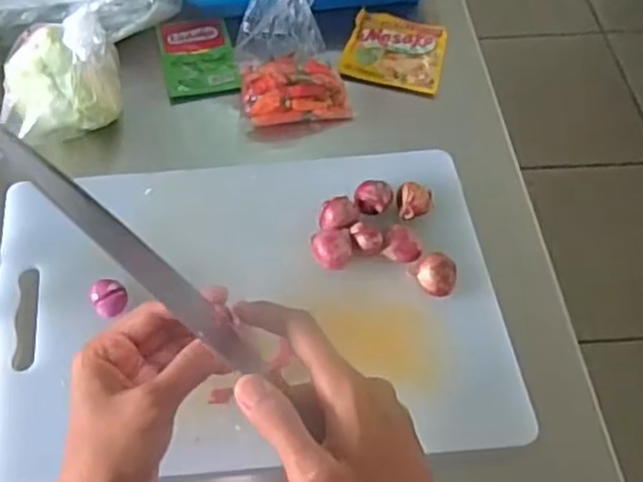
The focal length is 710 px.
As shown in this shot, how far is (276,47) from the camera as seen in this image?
0.617 m

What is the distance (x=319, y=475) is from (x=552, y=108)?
172.2 centimetres

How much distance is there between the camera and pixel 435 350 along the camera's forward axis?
0.499m

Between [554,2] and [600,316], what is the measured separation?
977 millimetres

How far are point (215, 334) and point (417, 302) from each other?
0.189 meters

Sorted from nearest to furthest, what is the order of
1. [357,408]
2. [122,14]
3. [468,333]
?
[357,408] < [468,333] < [122,14]

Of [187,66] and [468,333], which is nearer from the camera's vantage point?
[468,333]

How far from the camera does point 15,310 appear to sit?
494 millimetres

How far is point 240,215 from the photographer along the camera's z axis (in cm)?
52.9

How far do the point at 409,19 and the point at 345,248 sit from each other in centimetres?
27.8

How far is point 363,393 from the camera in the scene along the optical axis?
337 mm

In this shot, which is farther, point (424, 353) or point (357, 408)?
point (424, 353)

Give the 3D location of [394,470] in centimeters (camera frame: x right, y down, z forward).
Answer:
(3.0, 10.1, 33.3)

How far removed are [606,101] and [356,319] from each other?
152.1cm

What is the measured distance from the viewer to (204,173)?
547 millimetres

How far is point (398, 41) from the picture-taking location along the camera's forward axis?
2.149 ft

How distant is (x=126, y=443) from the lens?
328 mm

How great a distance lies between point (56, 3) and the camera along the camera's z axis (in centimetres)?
58.3

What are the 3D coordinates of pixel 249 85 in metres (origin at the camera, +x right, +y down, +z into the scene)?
(-0.062, -0.131, 0.586)

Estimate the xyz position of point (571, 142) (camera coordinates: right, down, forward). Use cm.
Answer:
(60.5, -25.0, 186.0)

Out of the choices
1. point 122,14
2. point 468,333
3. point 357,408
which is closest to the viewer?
point 357,408

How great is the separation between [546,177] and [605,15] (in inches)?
27.74

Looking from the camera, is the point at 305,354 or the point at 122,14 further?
the point at 122,14
